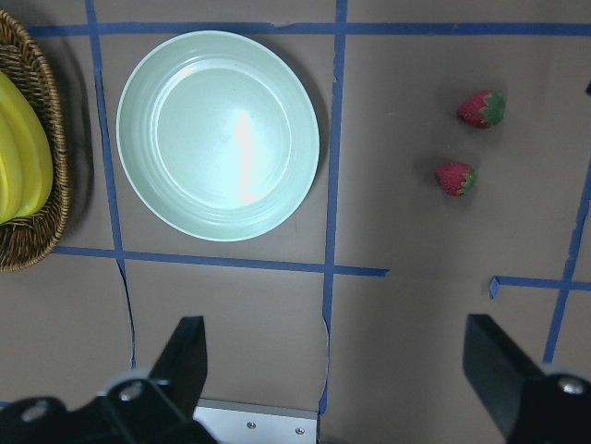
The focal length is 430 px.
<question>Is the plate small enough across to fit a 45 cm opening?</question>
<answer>yes</answer>
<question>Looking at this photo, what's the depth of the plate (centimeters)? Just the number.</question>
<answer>42.4</answer>
